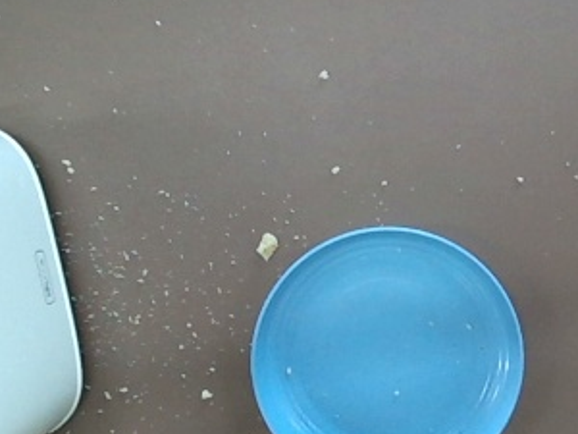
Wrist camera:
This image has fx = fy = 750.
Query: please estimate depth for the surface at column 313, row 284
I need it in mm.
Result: 546 millimetres.
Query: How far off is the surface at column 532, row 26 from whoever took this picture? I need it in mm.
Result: 532 millimetres.
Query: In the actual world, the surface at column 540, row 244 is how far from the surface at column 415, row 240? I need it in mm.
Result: 97 millimetres.
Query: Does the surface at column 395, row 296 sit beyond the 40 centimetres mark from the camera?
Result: Yes.
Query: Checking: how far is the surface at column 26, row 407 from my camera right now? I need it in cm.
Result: 47.6 centimetres.
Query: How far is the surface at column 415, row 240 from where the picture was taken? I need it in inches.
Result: 21.0 inches.
